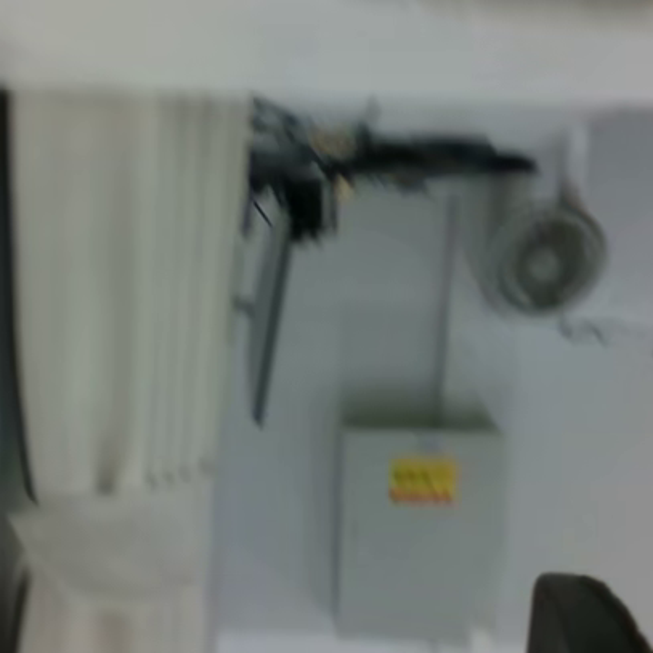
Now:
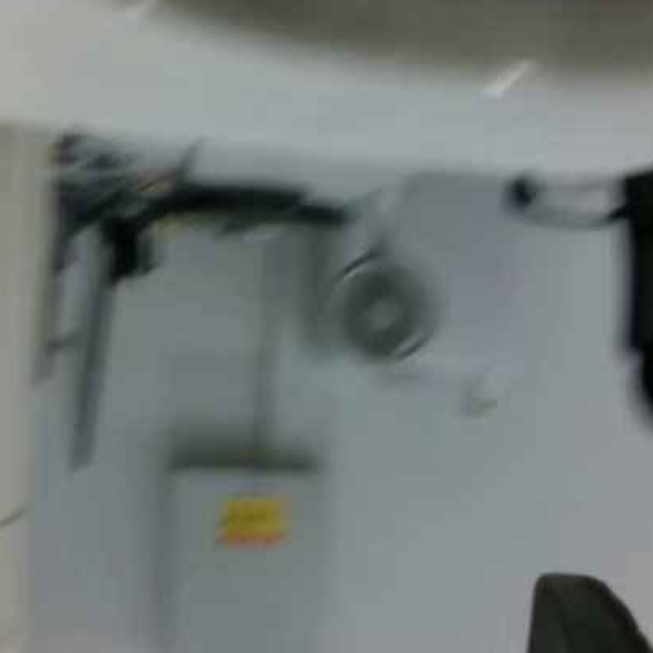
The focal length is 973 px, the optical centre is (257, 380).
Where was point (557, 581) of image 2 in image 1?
on the gripper
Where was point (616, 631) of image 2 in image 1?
on the gripper
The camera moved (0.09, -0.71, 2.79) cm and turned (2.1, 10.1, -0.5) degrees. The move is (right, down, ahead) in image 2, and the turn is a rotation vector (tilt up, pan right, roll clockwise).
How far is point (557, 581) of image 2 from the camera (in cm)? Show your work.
In image 1: it moves with the camera, so can't triangulate
Depth ≈ 12.2 cm
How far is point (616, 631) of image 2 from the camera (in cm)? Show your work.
In image 1: it moves with the camera, so can't triangulate
Depth ≈ 10.7 cm
